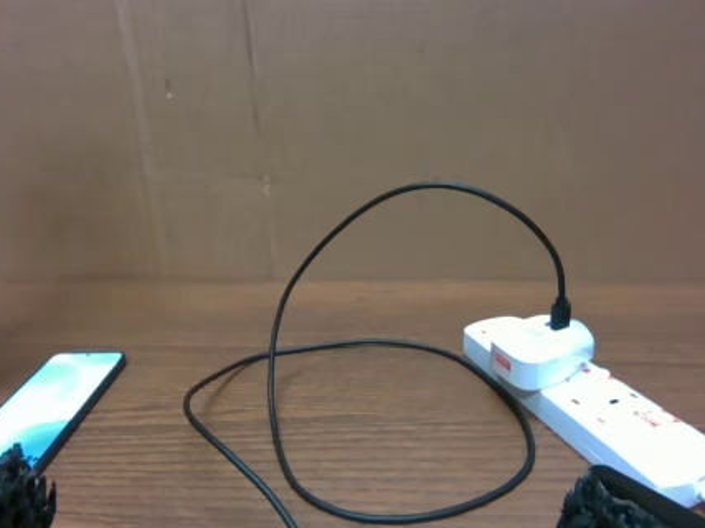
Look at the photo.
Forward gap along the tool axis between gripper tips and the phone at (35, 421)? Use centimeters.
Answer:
Still 26.5 cm.
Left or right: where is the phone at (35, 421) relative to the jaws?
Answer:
Left, I think.
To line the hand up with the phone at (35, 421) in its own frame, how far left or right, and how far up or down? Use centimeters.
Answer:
You'd move 22.4 cm to the left and 19.2 cm down.
